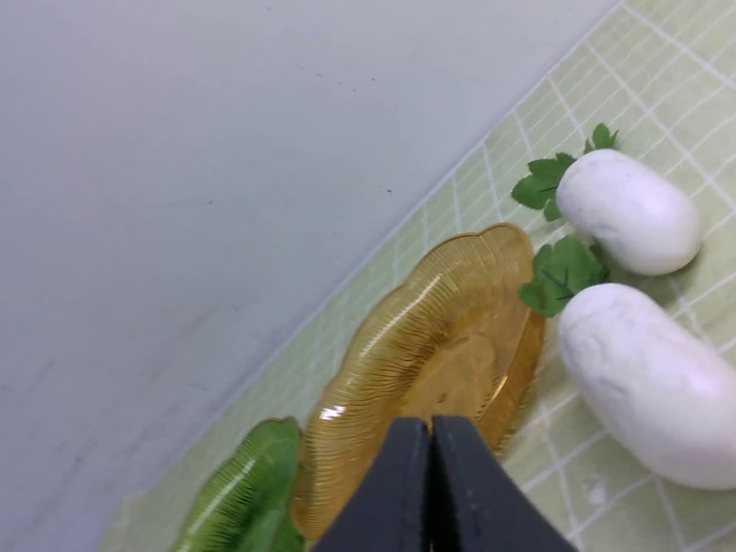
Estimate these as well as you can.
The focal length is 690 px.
**Question:** How far apart are pixel (38, 449) and pixel (675, 174) in real space, point to point? (Unit: centimetres)
**Answer:** 95.5

**Question:** If I'm looking through this camera, how far away is the amber plate @ (424, 359)? (Unit: centimetres)
**Answer:** 53.8

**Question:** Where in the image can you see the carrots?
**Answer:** carrots not visible

